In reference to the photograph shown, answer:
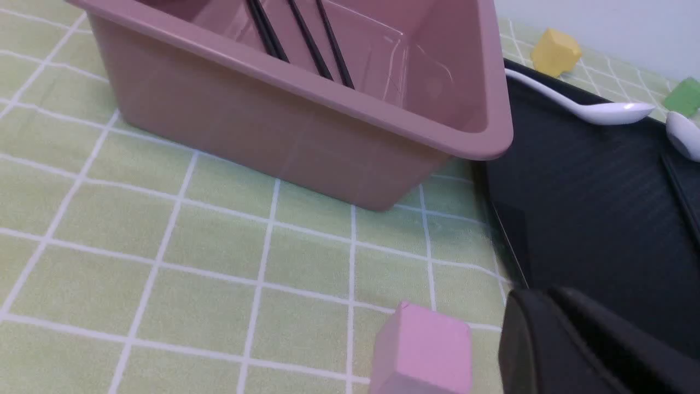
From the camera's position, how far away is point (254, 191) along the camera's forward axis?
0.278 m

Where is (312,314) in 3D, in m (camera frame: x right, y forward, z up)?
(-0.019, 0.239, -0.054)

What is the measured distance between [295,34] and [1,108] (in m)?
0.220

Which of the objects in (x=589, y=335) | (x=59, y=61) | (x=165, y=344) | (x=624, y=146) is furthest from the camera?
(x=624, y=146)

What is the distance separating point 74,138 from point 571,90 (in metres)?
0.433

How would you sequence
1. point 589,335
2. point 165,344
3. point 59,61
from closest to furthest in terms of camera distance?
1. point 589,335
2. point 165,344
3. point 59,61

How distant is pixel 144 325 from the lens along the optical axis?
20.8cm

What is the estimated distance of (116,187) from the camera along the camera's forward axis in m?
0.247

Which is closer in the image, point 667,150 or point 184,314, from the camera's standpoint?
point 184,314

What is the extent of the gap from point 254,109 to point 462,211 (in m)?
0.161

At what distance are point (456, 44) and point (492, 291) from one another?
0.566 ft

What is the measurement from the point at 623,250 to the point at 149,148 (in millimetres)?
323

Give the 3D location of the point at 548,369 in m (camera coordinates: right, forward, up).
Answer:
(0.034, 0.086, -0.029)

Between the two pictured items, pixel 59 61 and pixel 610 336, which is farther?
pixel 59 61

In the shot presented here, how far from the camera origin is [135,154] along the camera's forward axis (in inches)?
10.46

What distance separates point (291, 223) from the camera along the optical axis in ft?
0.892

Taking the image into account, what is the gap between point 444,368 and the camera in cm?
20.7

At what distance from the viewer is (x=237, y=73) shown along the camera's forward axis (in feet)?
0.722

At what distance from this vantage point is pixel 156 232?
0.238m

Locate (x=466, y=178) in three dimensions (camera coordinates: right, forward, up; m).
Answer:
(0.083, 0.359, 0.018)

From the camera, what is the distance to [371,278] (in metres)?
0.266

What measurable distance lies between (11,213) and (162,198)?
0.064 metres

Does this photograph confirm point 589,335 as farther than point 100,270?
No
